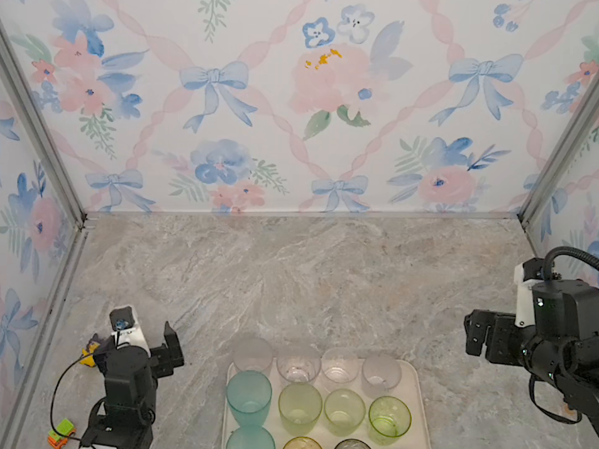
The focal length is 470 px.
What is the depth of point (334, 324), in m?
1.036
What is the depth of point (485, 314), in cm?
64.7
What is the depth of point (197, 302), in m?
1.072
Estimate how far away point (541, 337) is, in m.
0.542
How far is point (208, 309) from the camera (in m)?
1.060
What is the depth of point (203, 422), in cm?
89.3
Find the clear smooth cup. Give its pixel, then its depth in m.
(302, 363), 0.909 m
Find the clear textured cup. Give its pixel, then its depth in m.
(256, 356), 0.947 m
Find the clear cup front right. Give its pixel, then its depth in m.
(414, 335), 1.021 m
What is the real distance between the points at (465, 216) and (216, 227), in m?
0.671
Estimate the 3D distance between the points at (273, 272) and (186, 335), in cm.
25.7
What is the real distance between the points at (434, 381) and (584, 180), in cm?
59.1
